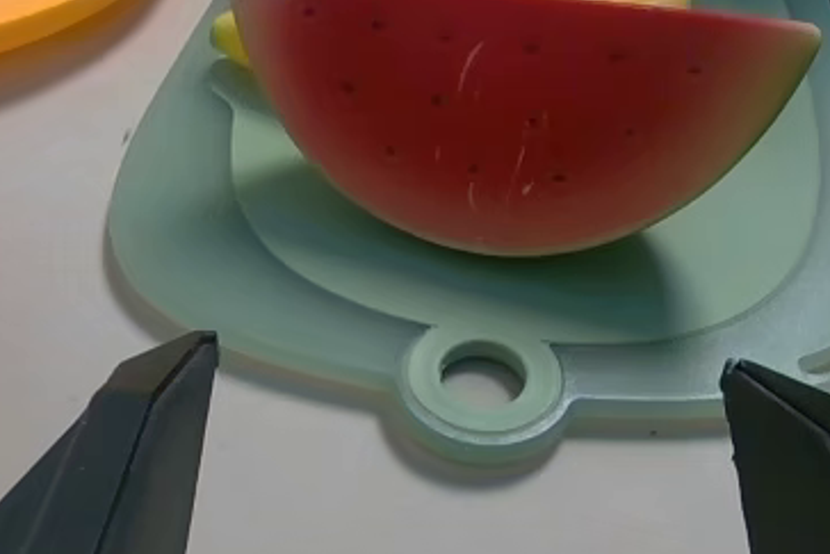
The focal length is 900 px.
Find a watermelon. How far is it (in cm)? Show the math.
Pixel: (493, 121)
Endpoints: (265, 90), (745, 150)
Size in the image = sqrt((745 - 265)^2 + (150 - 90)^2) = 484 px
Actual size: about 11.6 cm
Distance from the camera = focal length * actual size / size in the image = 900 * 11.6 / 484 = 21.6 cm
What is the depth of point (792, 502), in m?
0.104
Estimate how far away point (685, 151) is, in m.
0.197
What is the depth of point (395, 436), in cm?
20.5
